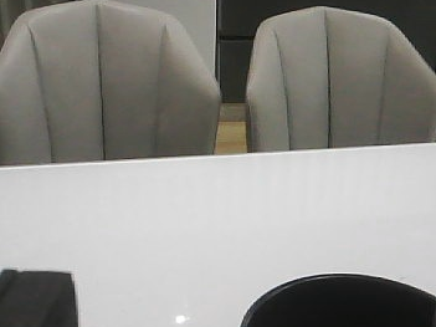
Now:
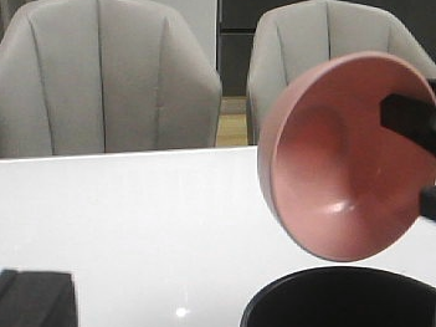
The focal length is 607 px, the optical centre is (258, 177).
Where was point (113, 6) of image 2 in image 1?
[113, 14]
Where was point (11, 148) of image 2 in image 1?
[11, 155]
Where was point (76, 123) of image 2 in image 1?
[75, 130]
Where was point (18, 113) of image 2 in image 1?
[17, 121]
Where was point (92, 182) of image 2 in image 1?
[91, 189]
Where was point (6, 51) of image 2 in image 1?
[6, 59]
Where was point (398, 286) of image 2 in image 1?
[396, 295]
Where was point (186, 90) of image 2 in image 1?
[186, 97]
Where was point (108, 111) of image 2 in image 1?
[108, 118]
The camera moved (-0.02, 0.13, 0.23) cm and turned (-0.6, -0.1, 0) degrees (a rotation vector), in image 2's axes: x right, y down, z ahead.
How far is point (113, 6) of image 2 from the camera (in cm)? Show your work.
Match in image 1: (113, 14)
Lens distortion: small
Corrected for the turn = (113, 14) rotated by (0.6, 0.1, 0) degrees = (114, 7)
Disparity in x = 114 - 113 = 1 px, too small to triangulate
Depth ≈ 128.2 cm
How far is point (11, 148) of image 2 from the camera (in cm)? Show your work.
Match in image 1: (11, 155)
Lens distortion: small
Corrected for the turn = (11, 155) rotated by (0.6, 0.1, 0) degrees = (12, 149)
Disparity in x = 12 - 11 = 1 px, too small to triangulate
Depth ≈ 116.2 cm
